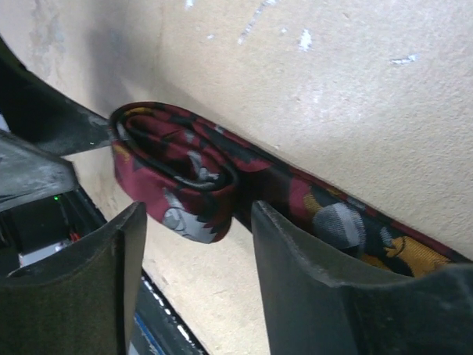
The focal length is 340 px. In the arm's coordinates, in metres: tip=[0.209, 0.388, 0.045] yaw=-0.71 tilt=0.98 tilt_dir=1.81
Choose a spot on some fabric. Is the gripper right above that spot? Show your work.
Fabric: pixel (192, 170)
Spot straight below the gripper: (202, 206)
Offset right in the image ≈ -0.020 m
Offset up in the image ≈ 0.008 m
Image right, in the arm's axes = (cos(yaw), sin(yaw)) = (cos(-0.71), sin(-0.71)) = (0.758, -0.652)
Image up, in the arm's axes = (-sin(yaw), cos(yaw)) = (0.652, 0.758)
Move = offset right · image right + offset up · image up = -0.020 · (0.758, -0.652) + 0.008 · (0.652, 0.758) = (-0.010, 0.019) m
New position = tip + move = (0.209, 0.388) + (-0.010, 0.019) = (0.199, 0.407) m
Length of the move = √((-0.010)² + 0.019²) = 0.021 m
Lined up (within 0.02 m)? 0.021 ≥ 0.02, so no
